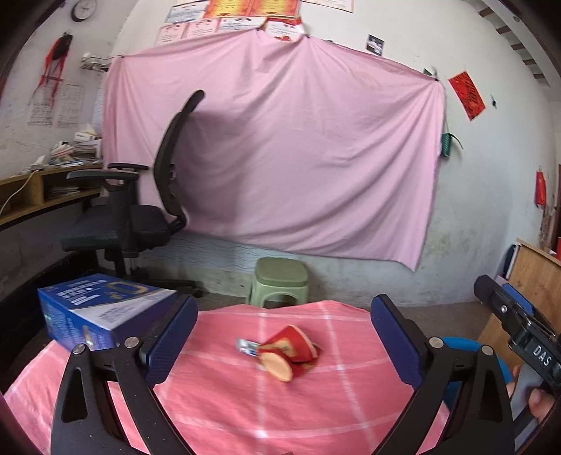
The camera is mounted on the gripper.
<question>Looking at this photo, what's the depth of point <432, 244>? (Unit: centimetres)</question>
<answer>Approximately 109.7 centimetres.</answer>
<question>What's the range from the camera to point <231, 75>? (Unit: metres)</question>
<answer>The depth is 0.783 metres.</answer>
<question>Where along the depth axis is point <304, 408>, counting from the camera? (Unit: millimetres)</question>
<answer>Somewhere near 170 millimetres.</answer>
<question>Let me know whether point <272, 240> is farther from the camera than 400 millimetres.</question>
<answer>yes</answer>
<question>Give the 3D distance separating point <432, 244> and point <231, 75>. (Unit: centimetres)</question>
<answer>Estimated: 145.9 centimetres.</answer>
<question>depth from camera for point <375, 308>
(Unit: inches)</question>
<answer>The depth is 3.9 inches.</answer>
